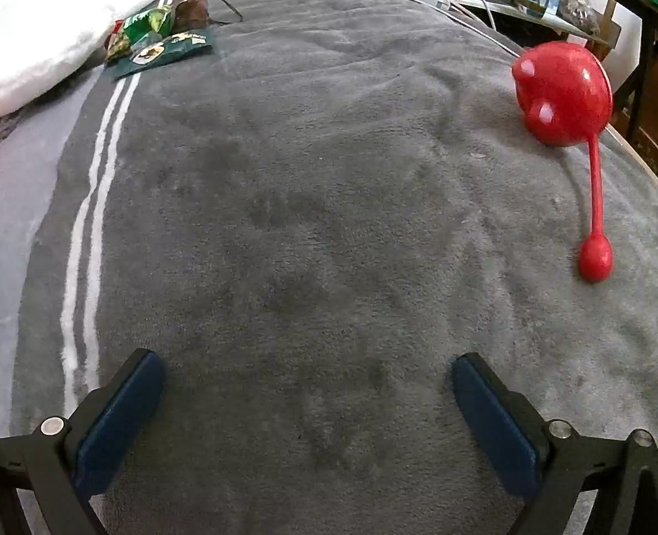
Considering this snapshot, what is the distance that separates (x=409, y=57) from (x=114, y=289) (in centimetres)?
22.1

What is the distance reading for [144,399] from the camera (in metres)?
0.09

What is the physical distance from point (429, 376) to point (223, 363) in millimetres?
63

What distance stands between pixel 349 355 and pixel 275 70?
0.17 meters

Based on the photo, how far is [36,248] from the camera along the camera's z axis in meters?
0.12

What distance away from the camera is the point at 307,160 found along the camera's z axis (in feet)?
0.48

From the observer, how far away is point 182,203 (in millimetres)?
132

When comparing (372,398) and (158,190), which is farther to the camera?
(158,190)

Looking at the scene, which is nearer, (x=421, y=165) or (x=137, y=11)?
(x=421, y=165)

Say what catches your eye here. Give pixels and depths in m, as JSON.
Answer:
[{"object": "white pillow", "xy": [40, 59], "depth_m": 0.159}, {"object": "thin knob-ended handle", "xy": [597, 196], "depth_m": 0.121}]

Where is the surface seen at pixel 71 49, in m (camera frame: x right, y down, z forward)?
(-0.197, -0.167, 0.175)

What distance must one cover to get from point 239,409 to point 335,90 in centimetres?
16.4

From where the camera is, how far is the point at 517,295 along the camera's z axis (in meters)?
0.11

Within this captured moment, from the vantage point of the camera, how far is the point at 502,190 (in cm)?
14.0

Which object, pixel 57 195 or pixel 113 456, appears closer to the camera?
pixel 113 456

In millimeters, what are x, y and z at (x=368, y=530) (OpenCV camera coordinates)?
(12, 73, 77)

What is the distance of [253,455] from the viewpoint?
87 millimetres

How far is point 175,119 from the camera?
0.532 ft
